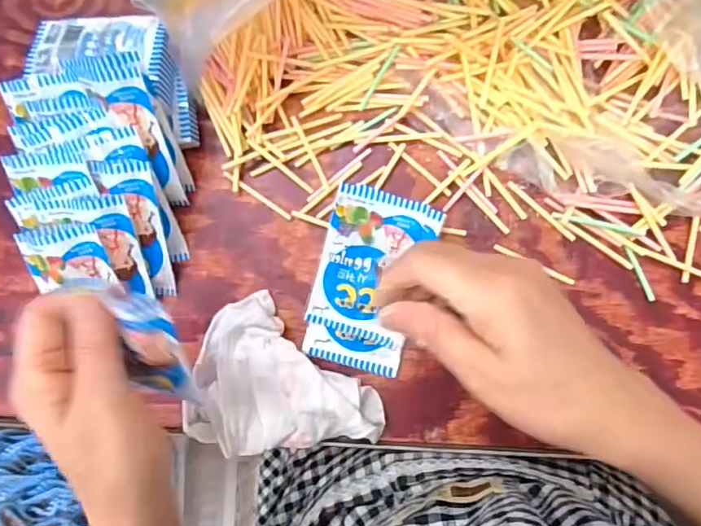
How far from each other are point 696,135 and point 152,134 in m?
0.382

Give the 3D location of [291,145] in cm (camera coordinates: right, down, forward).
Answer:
(-4.4, -8.9, 39.6)

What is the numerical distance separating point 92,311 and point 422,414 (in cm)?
22.6

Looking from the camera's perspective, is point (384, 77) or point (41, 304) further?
point (384, 77)

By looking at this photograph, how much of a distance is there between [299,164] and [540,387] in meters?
0.249

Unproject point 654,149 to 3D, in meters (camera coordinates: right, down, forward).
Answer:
(0.213, -0.079, 0.356)

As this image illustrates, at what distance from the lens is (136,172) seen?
0.367 metres

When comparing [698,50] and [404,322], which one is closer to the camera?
[404,322]

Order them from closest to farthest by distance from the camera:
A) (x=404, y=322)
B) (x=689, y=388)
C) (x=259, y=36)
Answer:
(x=404, y=322), (x=689, y=388), (x=259, y=36)

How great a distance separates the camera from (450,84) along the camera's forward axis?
1.213 ft

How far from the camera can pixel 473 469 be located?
0.344m

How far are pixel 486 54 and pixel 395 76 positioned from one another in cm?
6.6

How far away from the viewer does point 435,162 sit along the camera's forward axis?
38.5cm

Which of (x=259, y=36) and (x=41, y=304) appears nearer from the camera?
(x=41, y=304)

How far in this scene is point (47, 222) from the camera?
370mm

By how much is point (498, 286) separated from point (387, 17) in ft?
0.825

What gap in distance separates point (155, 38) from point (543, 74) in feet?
0.910

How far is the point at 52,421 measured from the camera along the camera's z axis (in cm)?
25.2

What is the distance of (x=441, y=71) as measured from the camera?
14.65 inches

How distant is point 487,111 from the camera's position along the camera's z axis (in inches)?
14.60

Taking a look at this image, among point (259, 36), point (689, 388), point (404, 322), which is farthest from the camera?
point (259, 36)

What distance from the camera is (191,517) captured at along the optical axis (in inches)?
23.41

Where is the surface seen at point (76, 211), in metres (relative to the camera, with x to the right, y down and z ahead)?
(-0.190, -0.036, 0.367)
